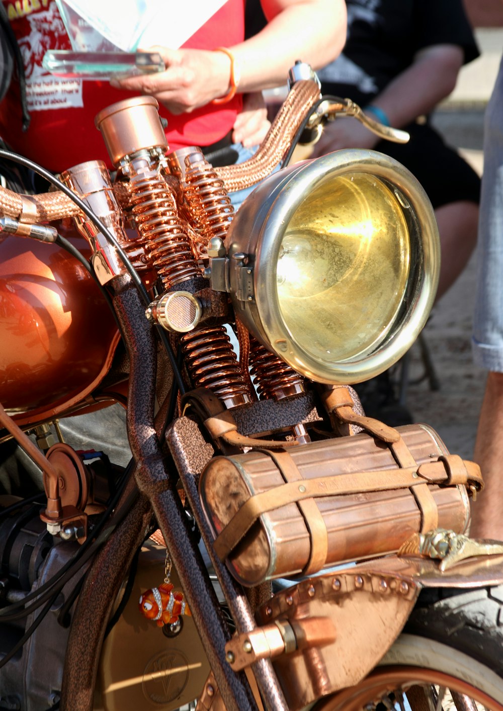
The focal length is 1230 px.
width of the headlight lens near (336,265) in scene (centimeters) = 20
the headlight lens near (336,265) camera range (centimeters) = 109
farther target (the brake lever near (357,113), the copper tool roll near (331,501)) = brake lever
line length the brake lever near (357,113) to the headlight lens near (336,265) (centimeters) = 27
